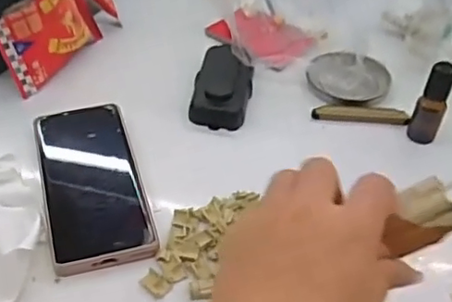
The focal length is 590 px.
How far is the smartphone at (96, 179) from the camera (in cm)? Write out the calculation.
Edge pixels: (77, 109), (108, 267)
Real span across the view ~ 12.7 cm
Apparent span = sqrt((108 - 77)**2 + (267 - 109)**2) = 161 px
Depth = focal length * real span / apparent span = 590 * 12.7 / 161 = 46.5 cm
